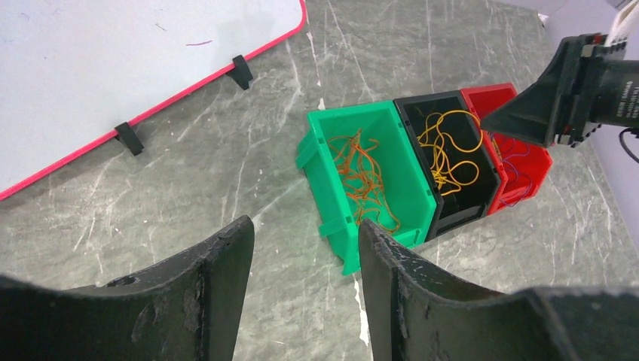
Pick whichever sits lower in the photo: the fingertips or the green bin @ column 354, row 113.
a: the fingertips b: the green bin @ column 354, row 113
a
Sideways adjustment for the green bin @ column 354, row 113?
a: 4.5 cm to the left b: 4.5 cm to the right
b
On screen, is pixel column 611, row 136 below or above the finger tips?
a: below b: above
b
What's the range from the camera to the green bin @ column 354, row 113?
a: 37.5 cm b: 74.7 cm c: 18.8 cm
a
